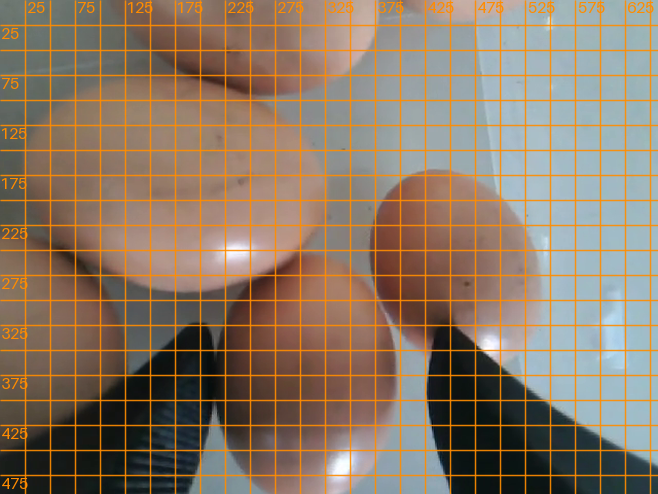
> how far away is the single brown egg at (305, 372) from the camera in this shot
104 millimeters
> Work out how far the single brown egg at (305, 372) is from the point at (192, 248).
35 millimeters
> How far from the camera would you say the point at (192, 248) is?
91 millimeters
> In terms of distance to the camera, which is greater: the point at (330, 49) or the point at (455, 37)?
the point at (455, 37)
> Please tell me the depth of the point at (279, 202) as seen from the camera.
98 millimeters
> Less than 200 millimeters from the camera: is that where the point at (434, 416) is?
yep
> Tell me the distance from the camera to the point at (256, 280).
117 millimeters
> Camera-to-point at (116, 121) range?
88 millimeters
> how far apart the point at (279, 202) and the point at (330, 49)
34 millimeters
